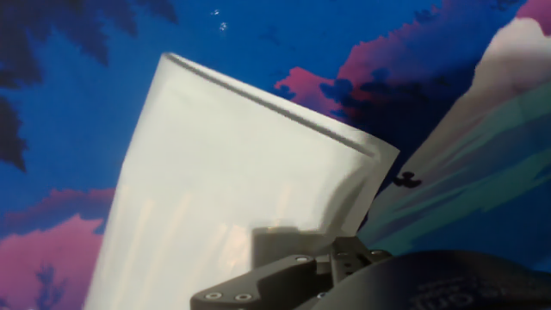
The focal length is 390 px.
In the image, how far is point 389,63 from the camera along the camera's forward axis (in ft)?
0.74

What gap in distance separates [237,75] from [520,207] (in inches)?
7.76

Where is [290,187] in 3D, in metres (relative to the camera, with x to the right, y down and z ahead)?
(0.006, 0.018, 0.227)

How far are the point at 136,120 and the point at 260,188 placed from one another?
8.6 centimetres

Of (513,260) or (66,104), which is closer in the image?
(66,104)

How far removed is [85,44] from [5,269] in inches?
6.40

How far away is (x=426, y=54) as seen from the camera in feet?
0.74

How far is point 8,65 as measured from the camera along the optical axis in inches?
9.05

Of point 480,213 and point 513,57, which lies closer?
point 513,57

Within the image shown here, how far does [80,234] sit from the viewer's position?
0.26 meters

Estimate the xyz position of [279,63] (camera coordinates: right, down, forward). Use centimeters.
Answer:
(-0.1, -5.5, 22.8)

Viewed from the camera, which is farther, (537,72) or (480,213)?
(480,213)

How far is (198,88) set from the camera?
0.748 ft

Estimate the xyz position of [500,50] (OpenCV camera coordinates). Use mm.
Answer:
(126, -61, 224)

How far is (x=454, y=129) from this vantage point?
23.7 centimetres

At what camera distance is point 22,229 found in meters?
0.26

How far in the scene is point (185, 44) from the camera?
8.88 inches

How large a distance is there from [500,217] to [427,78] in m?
0.10

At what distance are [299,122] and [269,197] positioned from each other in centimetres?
4.8

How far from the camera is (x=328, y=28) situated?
22.2 cm

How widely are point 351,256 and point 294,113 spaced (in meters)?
0.12
